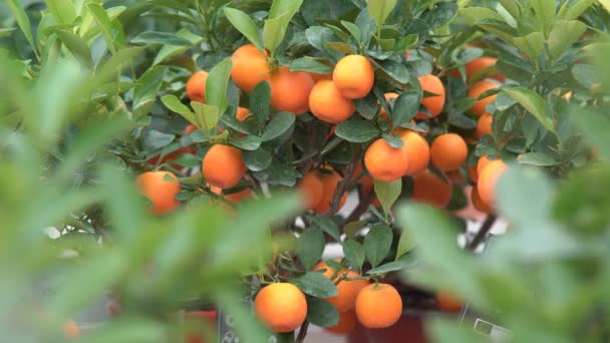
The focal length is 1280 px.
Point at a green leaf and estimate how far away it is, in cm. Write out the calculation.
Position in the image: (161, 39)
Edge pixels: (131, 39), (192, 43)
Size in pixels = √((192 − 131)² + (43 − 39)²) = 61 px
Real size ≈ 4.7 cm
Depth = focal length × real size / size in pixels = 1280 × 4.7 / 61 = 98.6 cm
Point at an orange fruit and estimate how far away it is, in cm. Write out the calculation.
Position in the image: (281, 307)
Edge pixels: (256, 298), (306, 315)
Size in pixels = √((306 − 256)² + (315 − 298)²) = 53 px
Real size ≈ 3.7 cm
Depth = focal length × real size / size in pixels = 1280 × 3.7 / 53 = 89.4 cm
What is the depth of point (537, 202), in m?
0.579
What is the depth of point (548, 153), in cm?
92.8
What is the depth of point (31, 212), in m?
0.573
